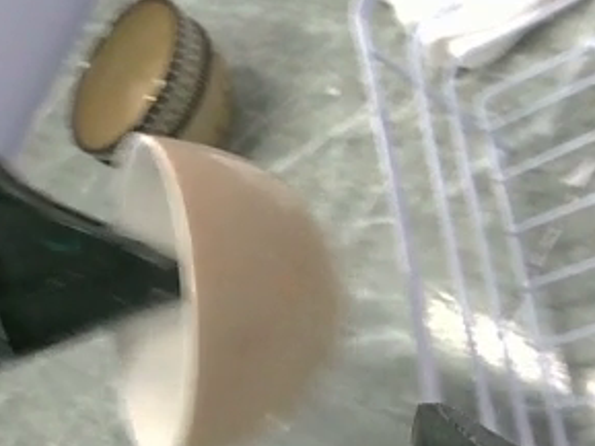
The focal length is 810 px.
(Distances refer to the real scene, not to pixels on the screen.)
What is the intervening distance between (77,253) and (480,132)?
242mm

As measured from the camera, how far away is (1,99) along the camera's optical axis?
2.546 feet

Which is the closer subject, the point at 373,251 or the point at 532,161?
the point at 532,161

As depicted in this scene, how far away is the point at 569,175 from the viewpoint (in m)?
0.42

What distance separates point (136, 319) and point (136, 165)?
0.07m

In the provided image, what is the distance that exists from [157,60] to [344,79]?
11.9cm

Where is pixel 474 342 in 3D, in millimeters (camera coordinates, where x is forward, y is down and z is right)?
(405, 59, 86)

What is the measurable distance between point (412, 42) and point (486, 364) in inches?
7.28

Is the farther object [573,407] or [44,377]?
[44,377]

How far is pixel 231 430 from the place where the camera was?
0.25 meters

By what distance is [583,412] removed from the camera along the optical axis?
14.44 inches

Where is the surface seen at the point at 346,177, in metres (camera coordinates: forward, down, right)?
(0.499, -0.026, 0.028)

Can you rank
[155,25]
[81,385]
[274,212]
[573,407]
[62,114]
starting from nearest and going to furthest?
[274,212], [573,407], [155,25], [81,385], [62,114]

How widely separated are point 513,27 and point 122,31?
0.25 metres

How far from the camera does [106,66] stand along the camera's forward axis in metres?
0.56

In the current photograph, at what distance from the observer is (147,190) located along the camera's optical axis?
0.31 metres

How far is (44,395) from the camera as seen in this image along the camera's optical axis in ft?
1.93

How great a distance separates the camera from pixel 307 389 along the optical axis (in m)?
0.27

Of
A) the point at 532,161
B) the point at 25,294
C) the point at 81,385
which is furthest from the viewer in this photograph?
the point at 81,385

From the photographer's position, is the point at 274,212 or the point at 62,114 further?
the point at 62,114

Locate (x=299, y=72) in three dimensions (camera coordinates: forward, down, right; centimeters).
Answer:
(56.0, -9.9, 0.0)

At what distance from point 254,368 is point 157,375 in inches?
3.11

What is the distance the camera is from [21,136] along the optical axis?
2.624 ft
